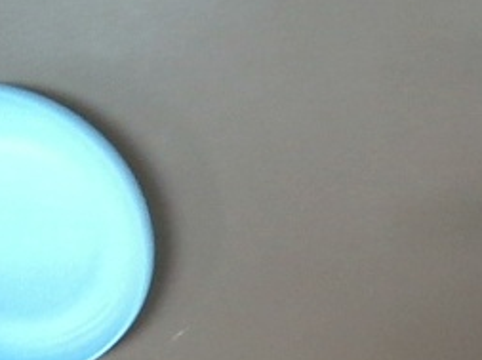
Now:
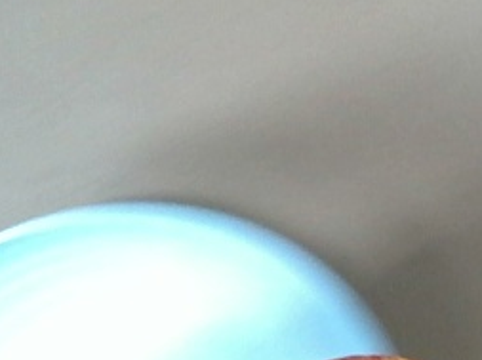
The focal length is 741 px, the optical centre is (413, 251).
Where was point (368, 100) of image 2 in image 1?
[174, 80]
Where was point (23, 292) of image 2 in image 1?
out of view
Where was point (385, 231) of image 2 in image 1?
[165, 159]
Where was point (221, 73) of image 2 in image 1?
[90, 38]
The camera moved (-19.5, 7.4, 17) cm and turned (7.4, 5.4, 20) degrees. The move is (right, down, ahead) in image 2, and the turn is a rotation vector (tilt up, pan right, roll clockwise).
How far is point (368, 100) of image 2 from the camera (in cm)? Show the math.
In image 1: (174, 80)
Lens distortion: small
With the camera's turn undone = (174, 80) rotated by (-7.4, -5.4, -20) degrees = (70, 278)
Disparity in x = 70 - 368 = -298 px
Pixels from centre = 70 - 413 = -343 px
Depth = (focal length · move right - pixels from centre · move ahead) / disparity = (741 · (-19.5) - (-343) · 17) / (-298) = (-14449.5 - (-5831)) / (-298) = -8618.5 / (-298) = 28.9 cm
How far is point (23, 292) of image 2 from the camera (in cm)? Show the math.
In image 1: out of view, so can't triangulate
Estimated depth ≈ 25.6 cm
